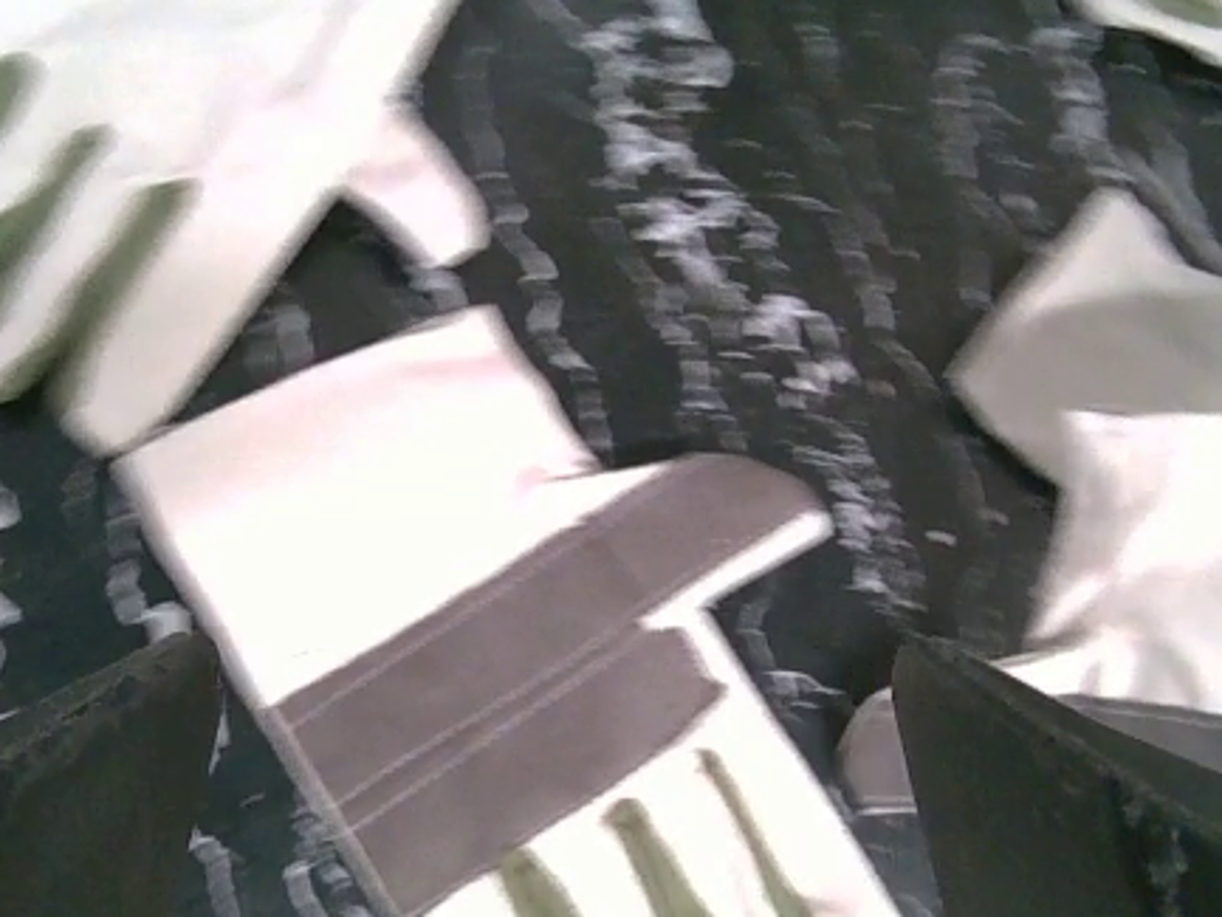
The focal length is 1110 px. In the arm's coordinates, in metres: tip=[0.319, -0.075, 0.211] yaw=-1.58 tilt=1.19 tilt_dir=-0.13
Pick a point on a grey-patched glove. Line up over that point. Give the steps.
Grey-patched glove: at (529, 687)
Going straight down, the gripper lands at: (365, 775)
Offset right in the picture ≈ 0.049 m
Offset up in the picture ≈ 0.028 m
Picture right, in the arm's axes = (cos(yaw), sin(yaw)) = (cos(-1.58), sin(-1.58)) = (-0.009, -1.000)
Picture up, in the arm's axes = (-sin(yaw), cos(yaw)) = (1.000, -0.009)
Move = offset right · picture right + offset up · picture up = 0.049 · (-0.009, -1.000) + 0.028 · (1.000, -0.009) = (0.028, -0.049) m
Goal = tip + move = (0.319, -0.075) + (0.028, -0.049) = (0.347, -0.124) m
Distance to move = √(0.028² + (-0.049)²) = 0.056 m
Already lined up (within 0.02 m)? 0.056 ≥ 0.02, so no
